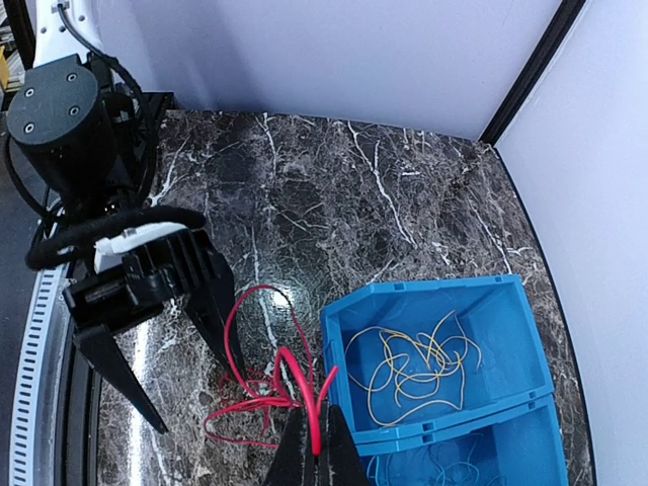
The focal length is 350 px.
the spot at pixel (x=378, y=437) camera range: 10.8 in
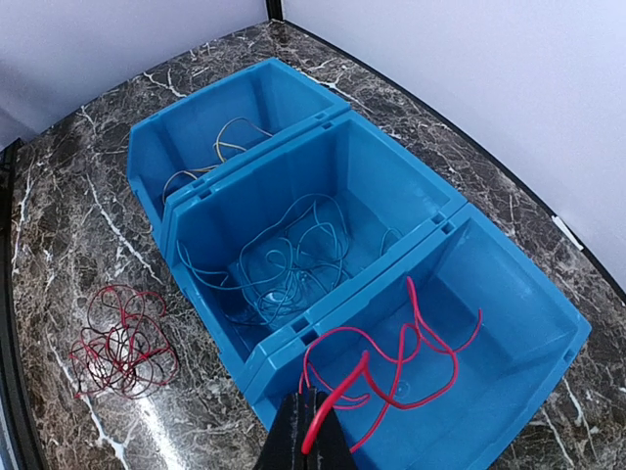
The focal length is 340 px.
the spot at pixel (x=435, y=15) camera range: 15.6 in
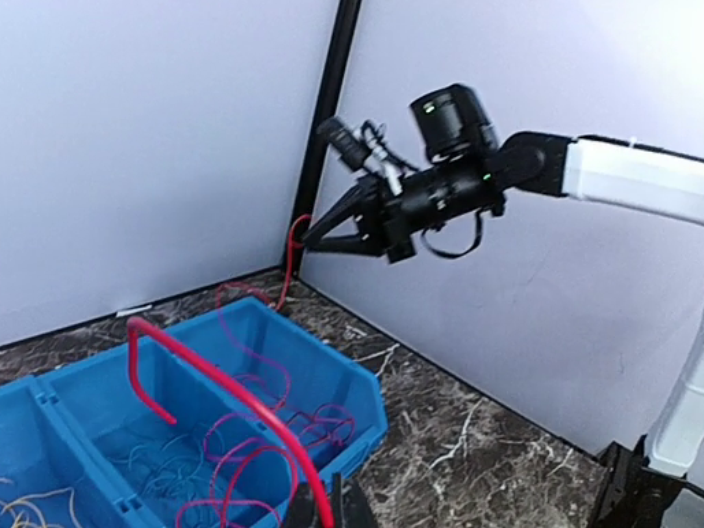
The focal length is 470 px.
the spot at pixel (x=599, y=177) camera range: 15.0 in
